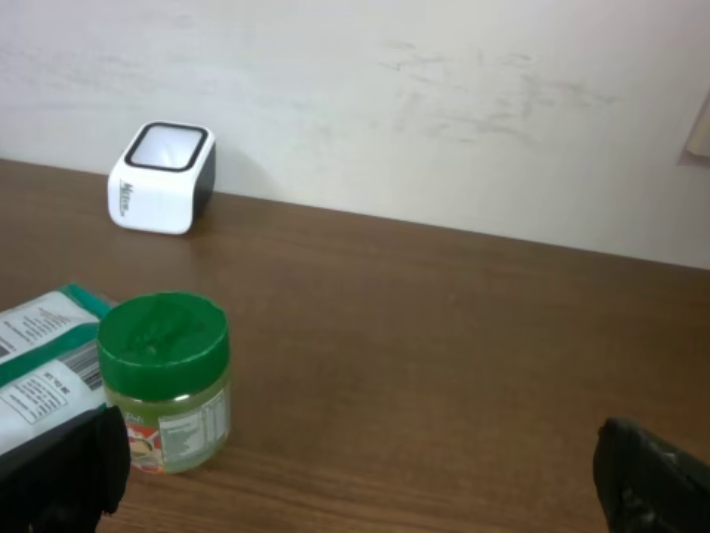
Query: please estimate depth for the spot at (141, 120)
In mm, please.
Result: The spot at (141, 120) sits about 604 millimeters away.
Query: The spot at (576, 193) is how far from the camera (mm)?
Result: 594 millimeters.
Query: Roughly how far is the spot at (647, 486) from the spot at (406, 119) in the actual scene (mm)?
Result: Looks like 536 millimeters.
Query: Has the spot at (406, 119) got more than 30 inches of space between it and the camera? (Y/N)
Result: N.
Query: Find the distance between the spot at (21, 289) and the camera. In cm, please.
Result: Somewhere near 40.1 centimeters.
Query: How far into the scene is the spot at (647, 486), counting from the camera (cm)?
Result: Roughly 7.9 centimeters.
